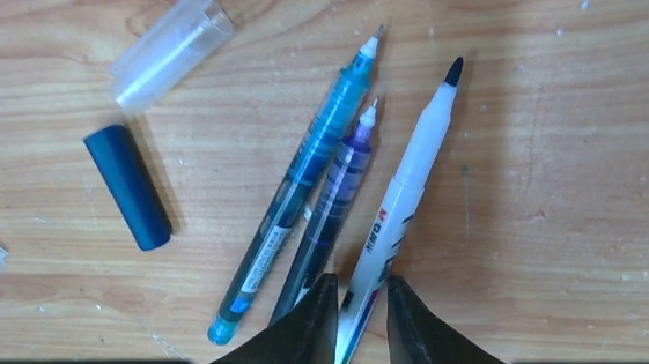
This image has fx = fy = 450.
If the gripper fingers can only open to 3 cm, is the blue cap at (118, 160) narrow enough to fit between them?
Yes.

From the camera's view, to reach the blue cap at (118, 160), which way must the pen at (404, 194) travel horizontally?
left

